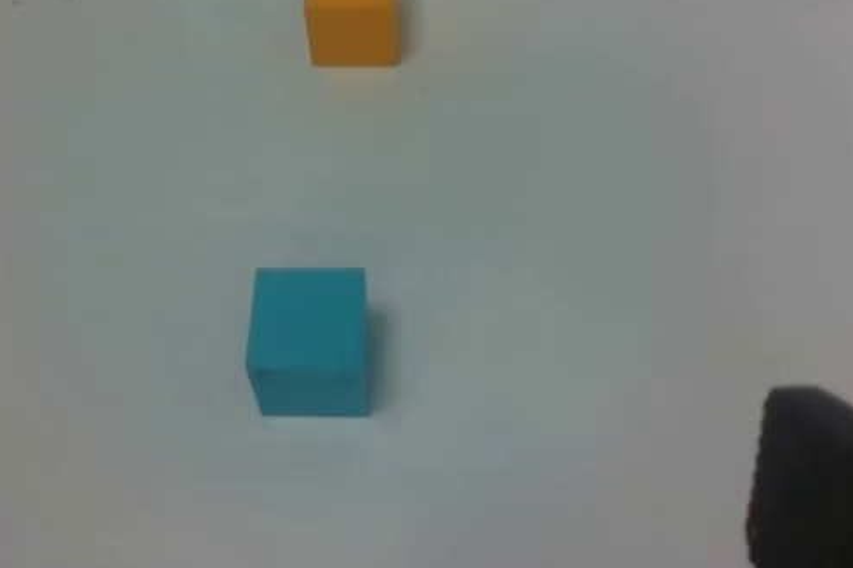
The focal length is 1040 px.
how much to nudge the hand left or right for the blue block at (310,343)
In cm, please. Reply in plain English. About 0.5 centimetres left.
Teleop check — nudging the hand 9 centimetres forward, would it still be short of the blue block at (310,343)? yep
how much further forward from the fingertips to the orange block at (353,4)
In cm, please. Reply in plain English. 37.1 centimetres ahead.
